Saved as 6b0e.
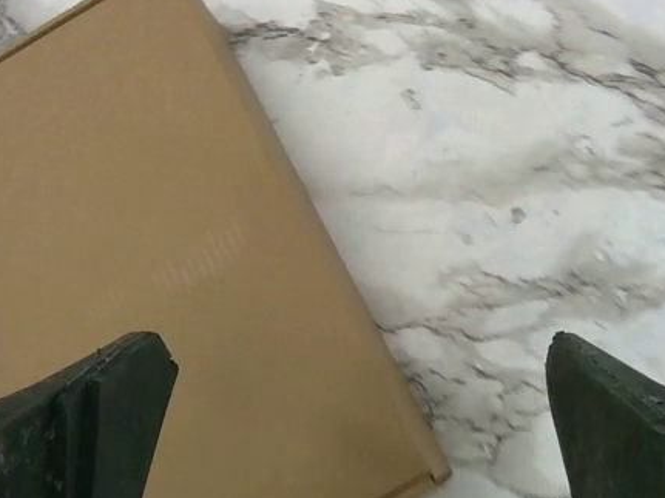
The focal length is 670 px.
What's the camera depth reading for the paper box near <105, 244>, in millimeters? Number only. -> 275
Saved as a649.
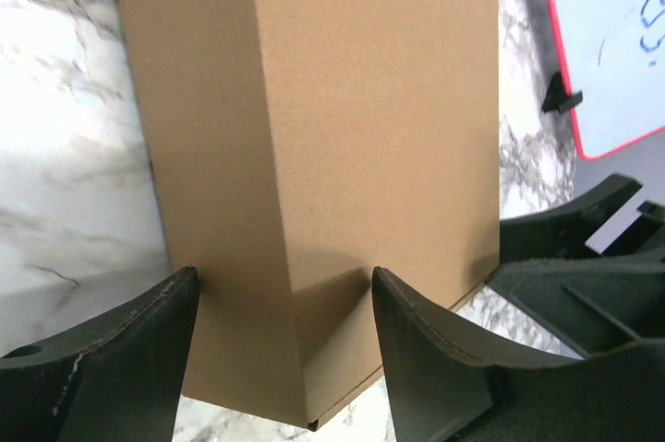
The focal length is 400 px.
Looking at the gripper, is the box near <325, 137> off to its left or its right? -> right
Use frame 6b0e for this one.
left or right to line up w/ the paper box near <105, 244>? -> left
